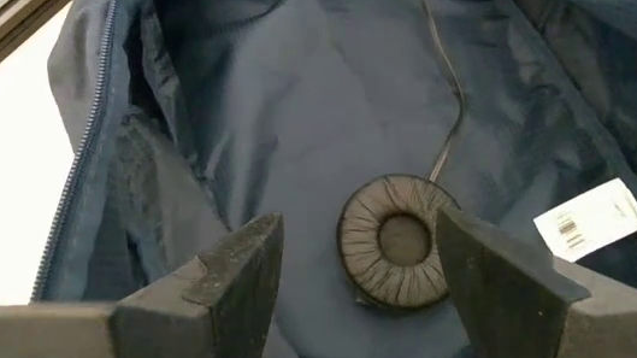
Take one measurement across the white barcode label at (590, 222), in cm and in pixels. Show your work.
Real span ≈ 3.2 cm
Edge pixels: (578, 195), (602, 246)
Span in the image = √((602 − 578)² + (246 − 195)²) = 56 px
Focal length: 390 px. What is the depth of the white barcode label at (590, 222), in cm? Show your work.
Distance from the camera = focal length × real span / span in the image = 390 × 3.2 / 56 = 22.3 cm
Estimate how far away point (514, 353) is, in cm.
7.2
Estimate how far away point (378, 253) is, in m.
0.22
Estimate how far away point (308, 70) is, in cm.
27.1
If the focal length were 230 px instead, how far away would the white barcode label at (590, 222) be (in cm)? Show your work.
Distance from the camera = focal length × real span / span in the image = 230 × 3.2 / 56 = 13.1 cm
